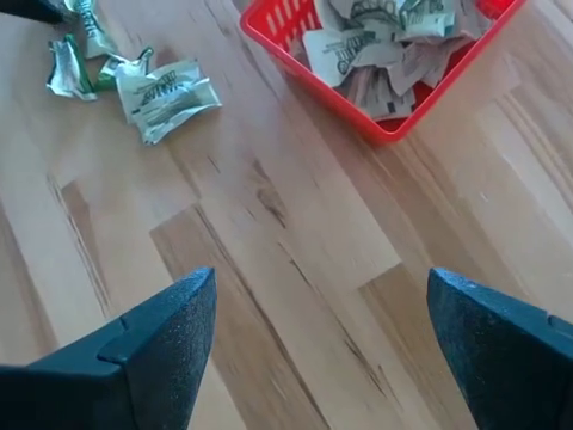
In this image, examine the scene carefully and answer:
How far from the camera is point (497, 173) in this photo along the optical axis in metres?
0.239

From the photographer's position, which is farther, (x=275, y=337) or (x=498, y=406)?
(x=275, y=337)

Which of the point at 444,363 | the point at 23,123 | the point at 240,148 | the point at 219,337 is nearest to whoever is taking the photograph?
the point at 444,363

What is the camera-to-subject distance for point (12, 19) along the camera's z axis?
0.313 m

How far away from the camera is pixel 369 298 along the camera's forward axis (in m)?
0.237

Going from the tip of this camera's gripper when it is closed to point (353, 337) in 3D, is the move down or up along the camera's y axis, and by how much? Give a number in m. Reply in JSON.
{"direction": "down", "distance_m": 0.055}

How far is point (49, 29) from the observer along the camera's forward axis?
1.007ft

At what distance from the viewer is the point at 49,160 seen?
28.6 centimetres

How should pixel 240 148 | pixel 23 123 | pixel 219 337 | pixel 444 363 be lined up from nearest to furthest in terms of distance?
1. pixel 444 363
2. pixel 219 337
3. pixel 240 148
4. pixel 23 123

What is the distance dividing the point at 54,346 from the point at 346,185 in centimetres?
22.3

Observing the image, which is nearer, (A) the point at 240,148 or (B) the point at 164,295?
(B) the point at 164,295

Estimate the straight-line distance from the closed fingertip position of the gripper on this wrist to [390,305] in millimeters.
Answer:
141

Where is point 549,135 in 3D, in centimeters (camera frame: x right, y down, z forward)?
(16.5, -5.0, 23.9)

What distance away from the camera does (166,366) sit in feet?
0.241

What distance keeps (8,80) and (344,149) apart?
10.49 inches

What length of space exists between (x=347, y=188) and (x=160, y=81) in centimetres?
15.2

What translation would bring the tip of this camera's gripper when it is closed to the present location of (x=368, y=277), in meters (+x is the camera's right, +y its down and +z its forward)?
(0.038, 0.020, 0.131)

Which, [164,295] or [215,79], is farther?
[215,79]

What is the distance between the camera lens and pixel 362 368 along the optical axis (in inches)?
9.10

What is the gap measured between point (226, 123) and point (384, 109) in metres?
0.107

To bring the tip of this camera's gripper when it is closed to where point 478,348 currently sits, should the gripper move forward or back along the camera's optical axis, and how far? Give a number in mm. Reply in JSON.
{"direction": "back", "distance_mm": 27}

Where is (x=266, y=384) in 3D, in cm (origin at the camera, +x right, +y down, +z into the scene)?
(-1.2, 10.4, 23.8)

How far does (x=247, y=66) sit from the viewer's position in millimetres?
277

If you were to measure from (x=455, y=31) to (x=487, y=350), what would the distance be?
0.688 feet

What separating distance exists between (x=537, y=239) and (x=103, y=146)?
295mm

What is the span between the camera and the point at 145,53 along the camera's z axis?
0.900 feet

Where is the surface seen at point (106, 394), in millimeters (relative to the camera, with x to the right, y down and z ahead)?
(-25, 25, 55)
